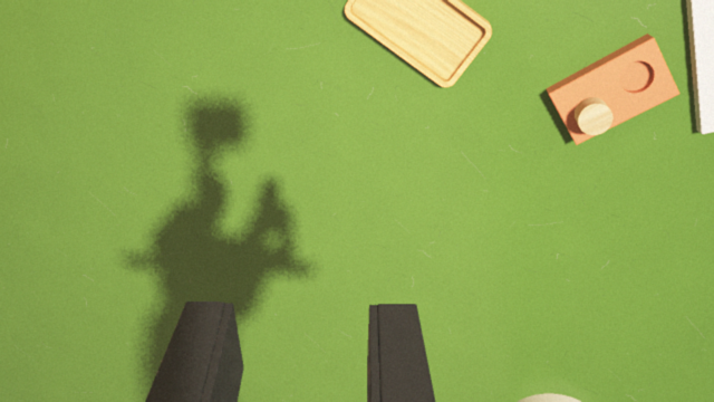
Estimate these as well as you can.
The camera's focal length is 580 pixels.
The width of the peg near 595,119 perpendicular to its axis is 21mm.
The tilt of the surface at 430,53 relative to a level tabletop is 0°.
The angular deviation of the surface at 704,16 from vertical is 90°.
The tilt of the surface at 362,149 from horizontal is 0°.
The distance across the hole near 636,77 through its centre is 21mm.
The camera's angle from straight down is 28°.
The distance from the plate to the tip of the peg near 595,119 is 15mm.
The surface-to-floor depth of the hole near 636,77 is 6mm.
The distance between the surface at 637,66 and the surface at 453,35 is 118mm.
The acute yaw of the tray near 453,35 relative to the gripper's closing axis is 33°.
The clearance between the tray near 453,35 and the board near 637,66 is 53mm.
